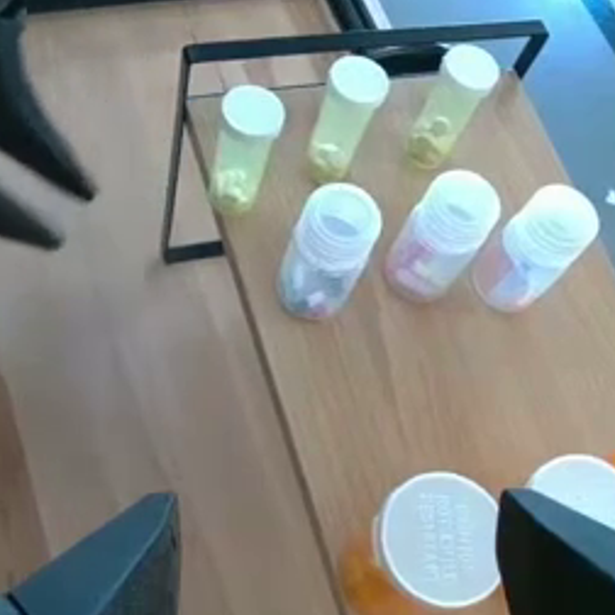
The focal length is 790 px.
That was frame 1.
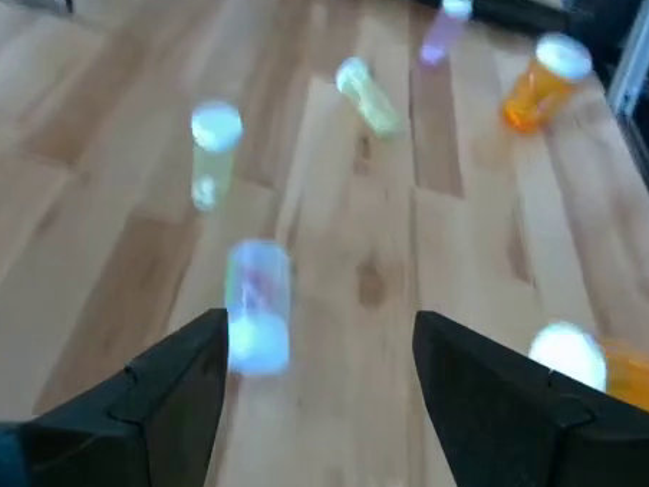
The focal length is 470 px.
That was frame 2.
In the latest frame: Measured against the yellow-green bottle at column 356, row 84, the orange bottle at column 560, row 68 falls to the right in the image.
